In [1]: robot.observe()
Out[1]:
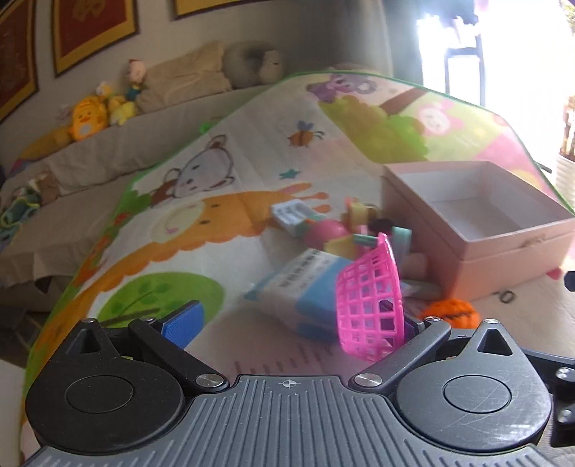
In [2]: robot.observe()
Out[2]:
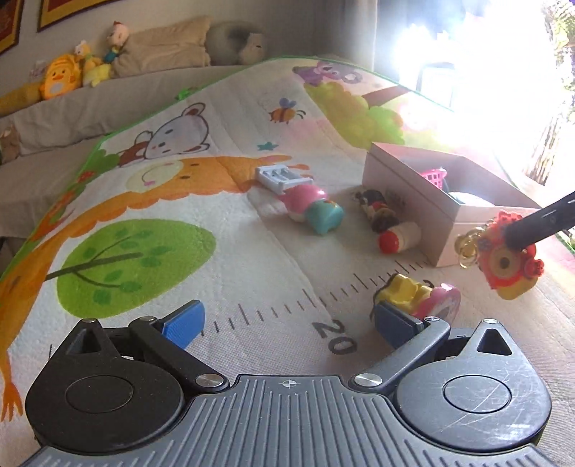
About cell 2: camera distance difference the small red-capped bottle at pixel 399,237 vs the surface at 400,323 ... 0.130 m.
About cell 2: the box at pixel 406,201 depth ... 0.280 m.
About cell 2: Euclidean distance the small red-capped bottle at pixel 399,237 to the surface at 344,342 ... 0.120 m.
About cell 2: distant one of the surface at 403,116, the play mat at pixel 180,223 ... The surface at 403,116.
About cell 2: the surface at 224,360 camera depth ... 0.143 m.
